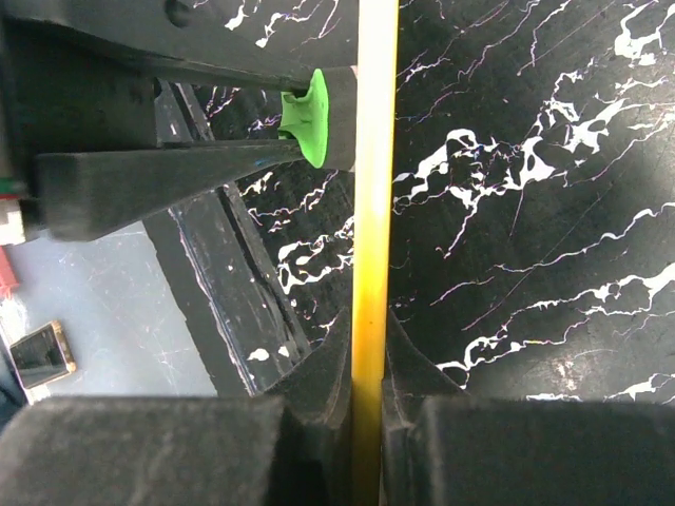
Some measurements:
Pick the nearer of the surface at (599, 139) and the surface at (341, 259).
Of the surface at (341, 259) and the surface at (599, 139), the one nearer the lens is the surface at (599, 139).
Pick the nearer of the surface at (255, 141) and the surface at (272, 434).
Of the surface at (272, 434) and the surface at (255, 141), the one nearer the lens is the surface at (272, 434).
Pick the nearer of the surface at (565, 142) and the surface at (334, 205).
Of the surface at (334, 205) and the surface at (565, 142), the one nearer the lens is the surface at (565, 142).
